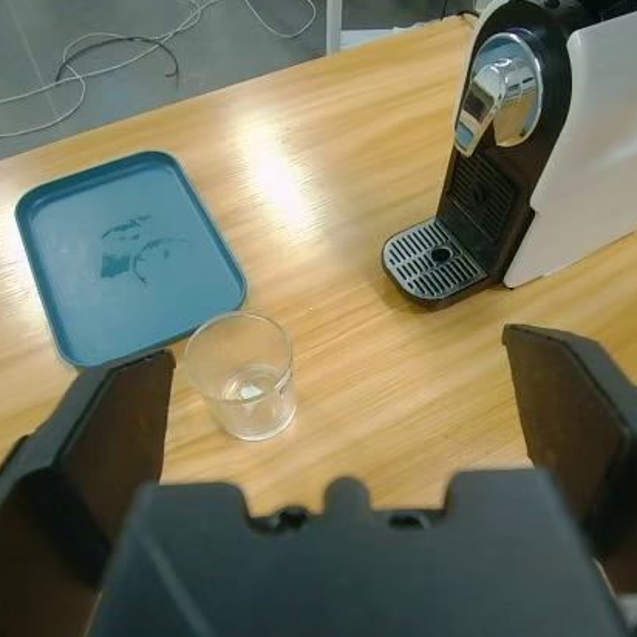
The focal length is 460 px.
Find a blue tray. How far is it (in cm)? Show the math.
Location: (124, 255)
Endpoints: (37, 287), (214, 226)
Apparent size = sqrt((214 - 37)^2 + (287 - 226)^2) = 187 px
Physical size ≈ 17.3 cm
Distance from the camera = focal length * physical size / apparent size = 460 * 17.3 / 187 = 42.6 cm
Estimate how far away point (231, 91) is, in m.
0.56
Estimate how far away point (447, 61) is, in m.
0.60
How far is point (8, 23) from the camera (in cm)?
196.4
